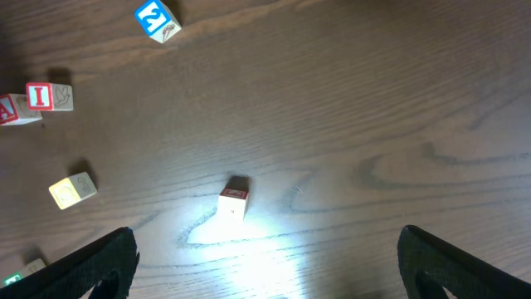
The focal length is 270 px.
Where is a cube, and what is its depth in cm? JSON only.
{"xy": [75, 189], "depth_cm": 30.8}
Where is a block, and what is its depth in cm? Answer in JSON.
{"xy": [51, 95], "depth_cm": 29.3}
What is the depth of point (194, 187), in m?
0.328
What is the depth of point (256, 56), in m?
0.299
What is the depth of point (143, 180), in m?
0.331
